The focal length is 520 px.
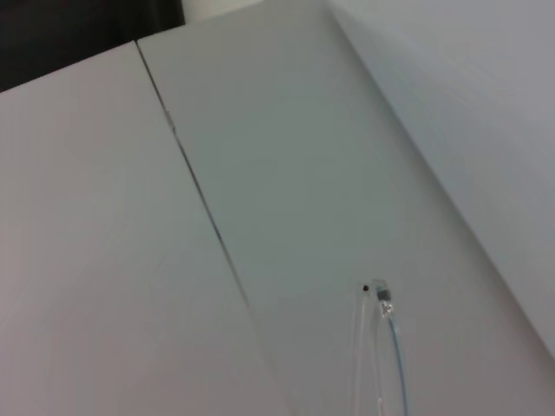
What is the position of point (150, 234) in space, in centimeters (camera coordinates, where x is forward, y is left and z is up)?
(75.8, 19.1, -3.6)

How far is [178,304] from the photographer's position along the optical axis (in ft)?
2.326

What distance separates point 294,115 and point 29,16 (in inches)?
25.76

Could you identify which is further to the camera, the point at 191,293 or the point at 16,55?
the point at 16,55

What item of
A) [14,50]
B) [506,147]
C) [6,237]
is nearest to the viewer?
[506,147]

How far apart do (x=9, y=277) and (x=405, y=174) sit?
0.585 meters

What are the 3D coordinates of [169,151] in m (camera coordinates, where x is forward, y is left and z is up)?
(0.820, 0.177, 0.091)

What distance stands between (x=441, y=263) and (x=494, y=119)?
219 millimetres

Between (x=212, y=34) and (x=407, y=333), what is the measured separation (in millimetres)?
589

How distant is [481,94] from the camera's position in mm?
621

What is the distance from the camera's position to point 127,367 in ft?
2.215

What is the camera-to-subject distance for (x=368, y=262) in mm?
737

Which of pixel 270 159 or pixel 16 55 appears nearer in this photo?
pixel 270 159

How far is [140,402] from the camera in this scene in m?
0.658

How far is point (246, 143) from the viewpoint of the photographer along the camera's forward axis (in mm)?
823

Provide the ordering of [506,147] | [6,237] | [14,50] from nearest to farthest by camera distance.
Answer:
[506,147] → [6,237] → [14,50]

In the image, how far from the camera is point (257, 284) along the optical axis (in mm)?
722

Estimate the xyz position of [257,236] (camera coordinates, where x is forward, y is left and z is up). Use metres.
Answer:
(0.755, 0.037, -0.039)

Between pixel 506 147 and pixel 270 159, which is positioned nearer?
pixel 506 147

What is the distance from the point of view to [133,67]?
884mm

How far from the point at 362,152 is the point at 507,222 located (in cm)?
24.2

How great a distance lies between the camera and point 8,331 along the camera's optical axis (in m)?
0.698

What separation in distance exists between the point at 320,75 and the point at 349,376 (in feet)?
1.576
